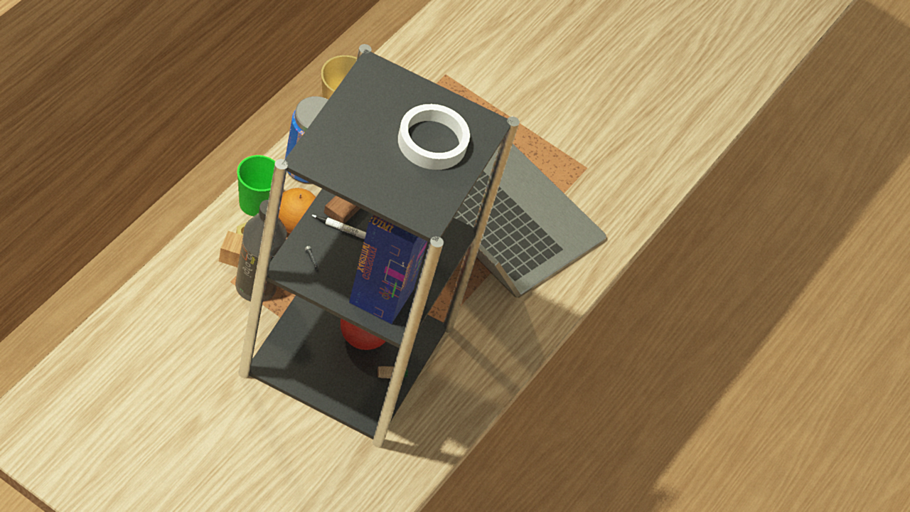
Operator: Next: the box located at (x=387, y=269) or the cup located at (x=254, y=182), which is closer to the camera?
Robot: box
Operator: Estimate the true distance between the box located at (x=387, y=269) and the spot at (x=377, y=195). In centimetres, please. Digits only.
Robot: 14
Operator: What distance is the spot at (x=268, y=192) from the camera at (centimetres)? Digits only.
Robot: 321
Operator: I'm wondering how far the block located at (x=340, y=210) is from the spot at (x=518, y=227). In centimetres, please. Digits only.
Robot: 47
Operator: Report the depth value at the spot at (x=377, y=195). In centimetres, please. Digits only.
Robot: 268
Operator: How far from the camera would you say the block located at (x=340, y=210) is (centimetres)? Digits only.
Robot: 295
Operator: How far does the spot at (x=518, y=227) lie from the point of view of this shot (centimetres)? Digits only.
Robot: 334
